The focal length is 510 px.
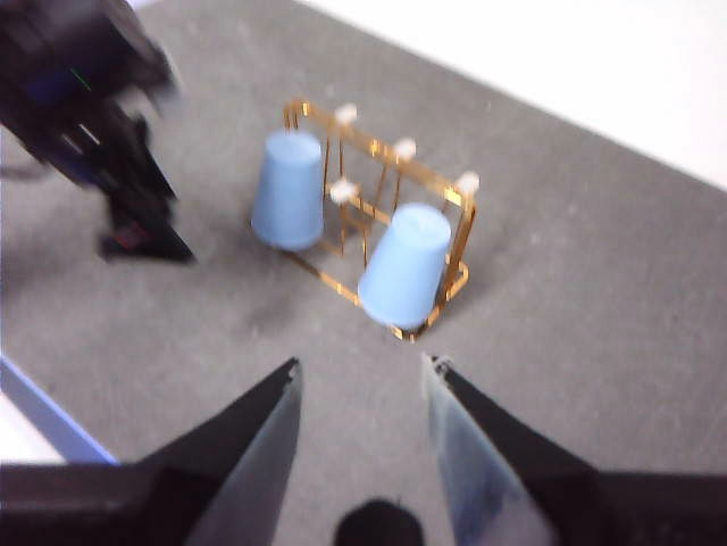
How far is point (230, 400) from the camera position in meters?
0.50

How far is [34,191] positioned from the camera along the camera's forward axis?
0.63 m

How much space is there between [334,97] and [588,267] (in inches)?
17.84

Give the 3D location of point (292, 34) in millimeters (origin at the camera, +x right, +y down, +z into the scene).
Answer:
(-139, -413, 897)

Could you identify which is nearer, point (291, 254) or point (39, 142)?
point (39, 142)

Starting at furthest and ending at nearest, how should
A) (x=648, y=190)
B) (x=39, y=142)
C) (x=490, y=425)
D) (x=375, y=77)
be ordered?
(x=375, y=77) > (x=648, y=190) > (x=39, y=142) > (x=490, y=425)

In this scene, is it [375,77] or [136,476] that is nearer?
[136,476]

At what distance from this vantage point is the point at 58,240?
0.59 meters

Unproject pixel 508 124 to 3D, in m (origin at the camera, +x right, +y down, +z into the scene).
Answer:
(0.210, -0.228, 0.795)

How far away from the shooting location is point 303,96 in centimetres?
79.6

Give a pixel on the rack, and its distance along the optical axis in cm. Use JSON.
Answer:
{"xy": [460, 228], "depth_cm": 50.6}

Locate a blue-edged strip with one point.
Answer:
[46,415]

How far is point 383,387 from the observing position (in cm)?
52.2

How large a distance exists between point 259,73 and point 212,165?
0.22 m

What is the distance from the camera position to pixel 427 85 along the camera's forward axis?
839 millimetres

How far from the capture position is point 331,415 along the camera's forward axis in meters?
0.50

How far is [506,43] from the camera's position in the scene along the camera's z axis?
80.5 cm

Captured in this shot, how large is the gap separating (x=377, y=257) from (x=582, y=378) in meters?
0.26

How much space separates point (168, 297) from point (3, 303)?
0.545 feet
